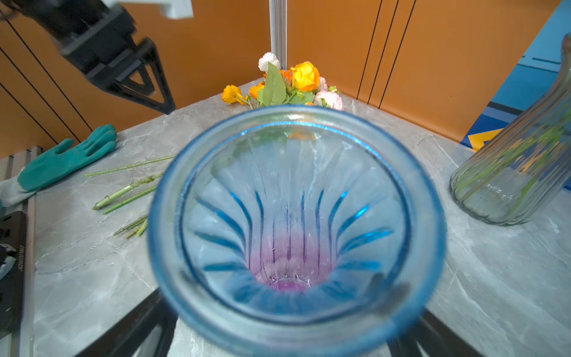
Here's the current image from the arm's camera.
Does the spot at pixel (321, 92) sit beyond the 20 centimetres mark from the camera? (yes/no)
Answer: Yes
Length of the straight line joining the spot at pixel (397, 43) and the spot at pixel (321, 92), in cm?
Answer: 20.8 centimetres
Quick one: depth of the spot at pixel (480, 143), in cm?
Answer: 44.3 centimetres, roughly.
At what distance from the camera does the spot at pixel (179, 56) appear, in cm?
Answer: Around 56.3 centimetres.
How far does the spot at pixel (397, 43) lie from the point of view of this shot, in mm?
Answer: It's 476 millimetres away.
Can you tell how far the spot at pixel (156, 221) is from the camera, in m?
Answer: The depth is 0.066 metres.
